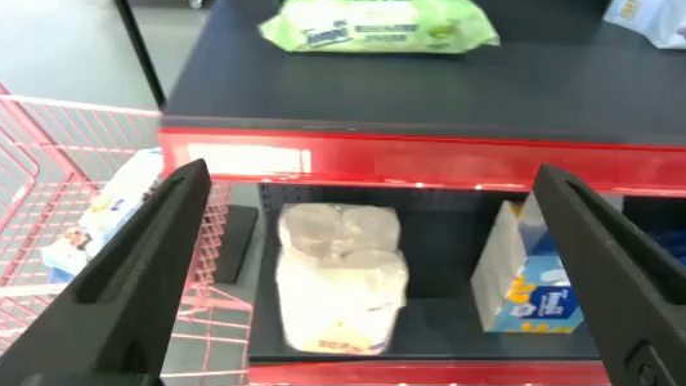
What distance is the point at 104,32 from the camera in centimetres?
224.6

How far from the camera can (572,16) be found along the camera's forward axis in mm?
470

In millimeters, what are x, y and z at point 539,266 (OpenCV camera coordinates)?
(243, 91, 525)

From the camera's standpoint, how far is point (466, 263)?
743 mm

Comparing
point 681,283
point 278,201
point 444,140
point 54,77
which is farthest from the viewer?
point 54,77

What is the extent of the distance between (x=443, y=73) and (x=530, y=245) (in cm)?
26.6

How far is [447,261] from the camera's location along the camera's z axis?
2.436 ft

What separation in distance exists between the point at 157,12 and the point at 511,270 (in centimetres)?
247.5

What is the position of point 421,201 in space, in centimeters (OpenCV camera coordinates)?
(14.7, 1.6, 80.2)

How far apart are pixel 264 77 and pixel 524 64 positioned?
0.23 metres

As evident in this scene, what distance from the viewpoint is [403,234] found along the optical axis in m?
0.78

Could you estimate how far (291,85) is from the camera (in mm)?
350

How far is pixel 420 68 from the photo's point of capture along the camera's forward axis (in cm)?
37.6

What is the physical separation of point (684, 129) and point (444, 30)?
201mm

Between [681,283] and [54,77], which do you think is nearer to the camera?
[681,283]

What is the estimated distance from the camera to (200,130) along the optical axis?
0.31 meters

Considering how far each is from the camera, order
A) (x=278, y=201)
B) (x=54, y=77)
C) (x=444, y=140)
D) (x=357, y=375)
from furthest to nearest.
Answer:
(x=54, y=77) → (x=278, y=201) → (x=357, y=375) → (x=444, y=140)

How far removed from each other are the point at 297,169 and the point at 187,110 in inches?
3.82

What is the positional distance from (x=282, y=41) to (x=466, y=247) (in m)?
0.53

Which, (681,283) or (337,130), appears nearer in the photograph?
(681,283)

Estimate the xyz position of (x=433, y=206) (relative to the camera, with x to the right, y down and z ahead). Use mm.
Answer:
(171, 26, 812)

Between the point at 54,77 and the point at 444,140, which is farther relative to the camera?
the point at 54,77

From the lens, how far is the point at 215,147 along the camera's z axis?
31.8 centimetres
